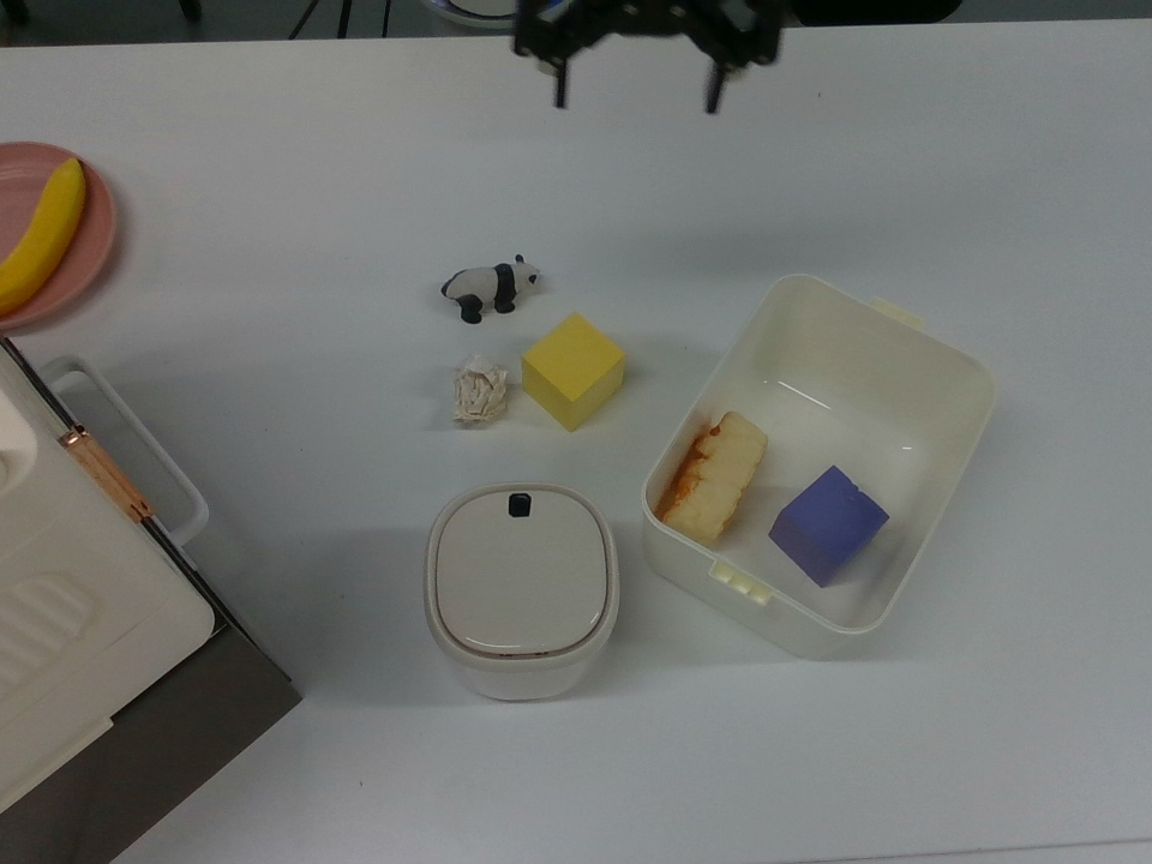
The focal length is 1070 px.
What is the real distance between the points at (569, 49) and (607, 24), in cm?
3.2
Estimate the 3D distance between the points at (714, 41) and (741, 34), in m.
0.031
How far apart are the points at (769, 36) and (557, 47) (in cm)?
11.9
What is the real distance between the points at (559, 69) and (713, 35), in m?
0.091
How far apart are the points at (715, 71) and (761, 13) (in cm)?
5.0
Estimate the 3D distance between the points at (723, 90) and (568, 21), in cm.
10.2
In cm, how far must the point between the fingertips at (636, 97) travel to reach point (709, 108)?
4.6
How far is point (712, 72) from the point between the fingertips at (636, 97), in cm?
4.9
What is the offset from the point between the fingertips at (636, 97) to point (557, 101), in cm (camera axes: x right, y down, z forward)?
-4.8, 0.6, -1.2
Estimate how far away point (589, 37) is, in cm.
59.2
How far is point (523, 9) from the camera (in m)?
0.580
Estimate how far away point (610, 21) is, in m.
0.579
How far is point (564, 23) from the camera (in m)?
0.614
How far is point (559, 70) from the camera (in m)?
0.623
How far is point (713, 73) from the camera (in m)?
0.637
